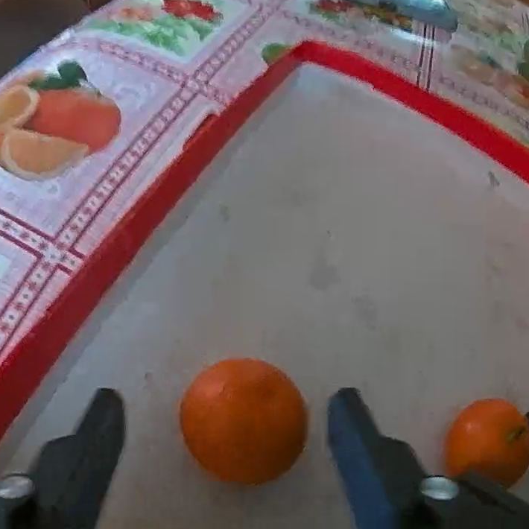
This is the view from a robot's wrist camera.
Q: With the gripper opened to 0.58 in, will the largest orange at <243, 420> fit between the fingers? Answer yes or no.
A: No.
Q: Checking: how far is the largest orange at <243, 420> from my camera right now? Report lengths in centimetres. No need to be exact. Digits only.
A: 11
